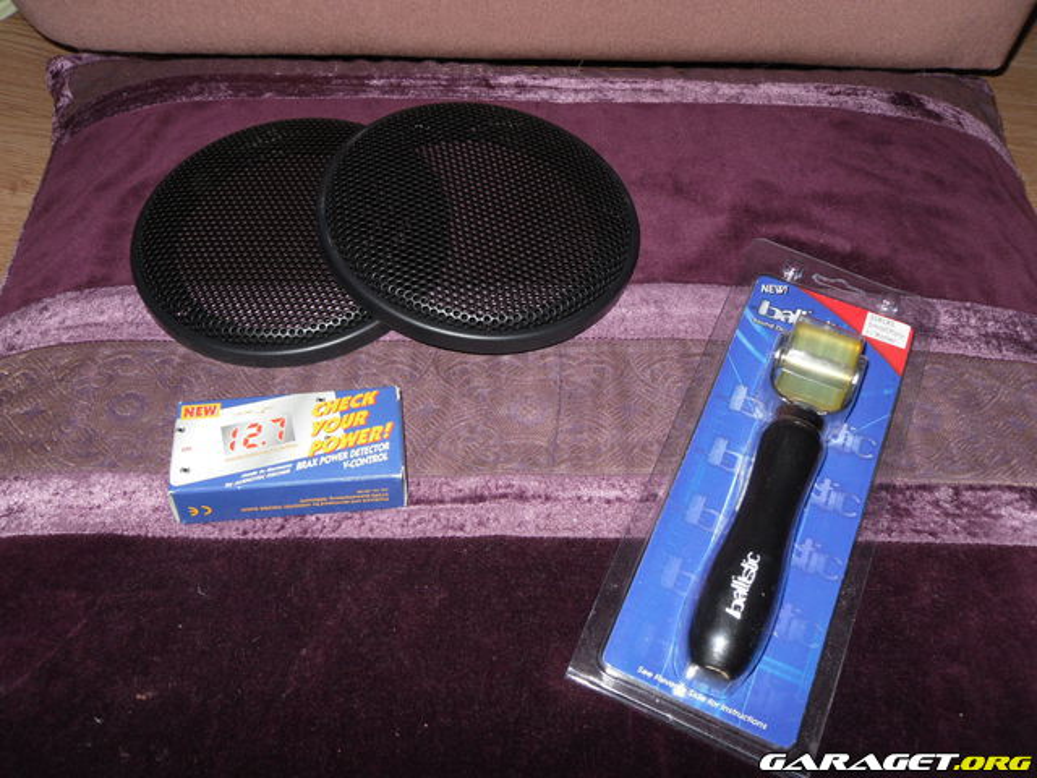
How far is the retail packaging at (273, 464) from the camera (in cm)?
45.7
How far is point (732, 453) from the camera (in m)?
0.448
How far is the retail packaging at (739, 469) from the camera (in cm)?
46.7
